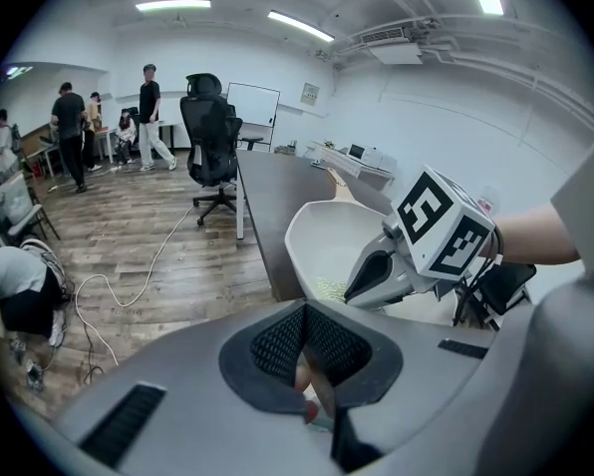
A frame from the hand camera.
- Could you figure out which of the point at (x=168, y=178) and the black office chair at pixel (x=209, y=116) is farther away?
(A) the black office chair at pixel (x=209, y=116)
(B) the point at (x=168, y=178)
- B
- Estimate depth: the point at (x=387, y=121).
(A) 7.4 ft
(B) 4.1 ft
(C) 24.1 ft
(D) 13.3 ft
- A
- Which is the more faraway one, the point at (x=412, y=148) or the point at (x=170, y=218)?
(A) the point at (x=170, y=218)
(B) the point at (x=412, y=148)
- B
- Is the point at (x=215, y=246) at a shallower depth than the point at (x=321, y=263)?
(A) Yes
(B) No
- B
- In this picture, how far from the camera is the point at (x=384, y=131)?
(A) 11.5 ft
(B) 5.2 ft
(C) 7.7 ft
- C
